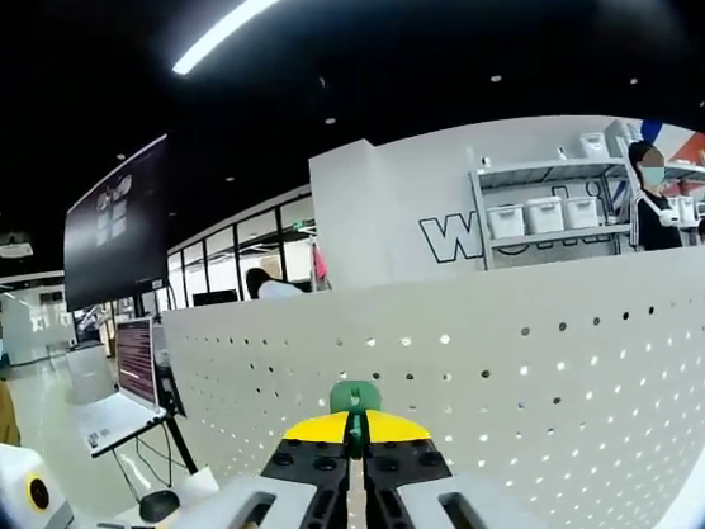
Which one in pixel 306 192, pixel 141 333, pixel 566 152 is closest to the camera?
pixel 141 333

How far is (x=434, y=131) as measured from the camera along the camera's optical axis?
251.9 centimetres

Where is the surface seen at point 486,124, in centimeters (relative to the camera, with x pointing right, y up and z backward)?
(136.2, 146.7, -225.2)

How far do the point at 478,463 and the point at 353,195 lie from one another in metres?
2.73

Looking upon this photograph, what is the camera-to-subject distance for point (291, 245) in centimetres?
383.2

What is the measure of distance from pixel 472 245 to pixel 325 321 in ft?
8.21

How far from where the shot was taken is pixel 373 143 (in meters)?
2.77

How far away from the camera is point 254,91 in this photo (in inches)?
79.43

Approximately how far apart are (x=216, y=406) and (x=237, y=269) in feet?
14.57

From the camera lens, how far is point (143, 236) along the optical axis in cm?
44.7

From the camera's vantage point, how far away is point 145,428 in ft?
1.31

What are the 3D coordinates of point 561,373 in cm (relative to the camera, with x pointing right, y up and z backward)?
(13.3, -6.6, -12.2)

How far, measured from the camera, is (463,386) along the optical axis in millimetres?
151

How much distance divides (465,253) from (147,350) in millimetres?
2525

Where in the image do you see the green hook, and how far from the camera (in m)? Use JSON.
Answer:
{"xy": [354, 397], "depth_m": 0.114}

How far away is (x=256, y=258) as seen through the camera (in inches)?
163.78

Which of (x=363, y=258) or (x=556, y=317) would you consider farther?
(x=363, y=258)

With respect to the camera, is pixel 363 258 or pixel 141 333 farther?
pixel 363 258
